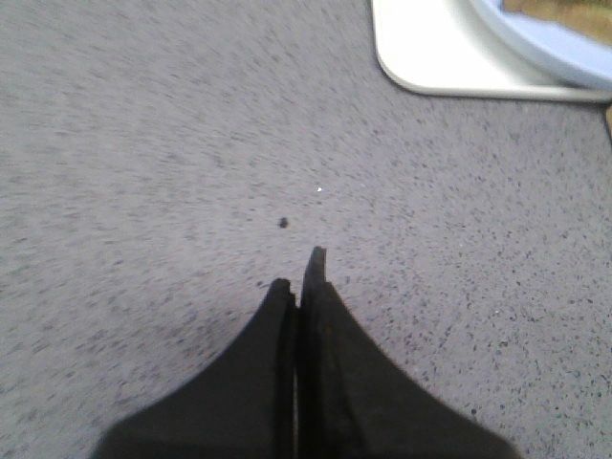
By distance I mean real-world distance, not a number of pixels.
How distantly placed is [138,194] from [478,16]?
0.289 meters

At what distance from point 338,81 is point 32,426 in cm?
26.8

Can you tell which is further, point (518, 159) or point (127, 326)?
point (518, 159)

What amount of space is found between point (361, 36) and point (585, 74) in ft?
0.503

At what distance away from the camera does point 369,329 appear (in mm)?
252

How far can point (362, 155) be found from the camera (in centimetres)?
30.4

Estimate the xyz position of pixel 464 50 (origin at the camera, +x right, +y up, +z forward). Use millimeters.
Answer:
(118, 118, 353)

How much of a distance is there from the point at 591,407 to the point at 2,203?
339mm

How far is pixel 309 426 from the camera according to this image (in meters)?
0.088

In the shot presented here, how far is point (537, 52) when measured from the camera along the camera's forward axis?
311mm

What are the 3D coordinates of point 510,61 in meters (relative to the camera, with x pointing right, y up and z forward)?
(0.151, 0.109, 0.352)

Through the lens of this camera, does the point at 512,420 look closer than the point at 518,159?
Yes

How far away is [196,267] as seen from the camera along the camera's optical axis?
262 mm

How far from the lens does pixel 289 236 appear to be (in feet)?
0.900

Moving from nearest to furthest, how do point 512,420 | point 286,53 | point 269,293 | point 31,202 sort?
1. point 269,293
2. point 512,420
3. point 31,202
4. point 286,53

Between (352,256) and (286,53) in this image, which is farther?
(286,53)

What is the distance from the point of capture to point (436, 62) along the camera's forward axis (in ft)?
1.127

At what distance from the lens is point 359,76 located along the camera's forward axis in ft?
1.100

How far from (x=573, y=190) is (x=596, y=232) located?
3.1cm

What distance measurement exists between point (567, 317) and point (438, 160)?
11.9 centimetres

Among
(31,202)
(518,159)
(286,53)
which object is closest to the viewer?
(31,202)

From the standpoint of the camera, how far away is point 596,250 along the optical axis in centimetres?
28.8

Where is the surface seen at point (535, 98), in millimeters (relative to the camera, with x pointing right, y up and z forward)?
(161, 78, 333)
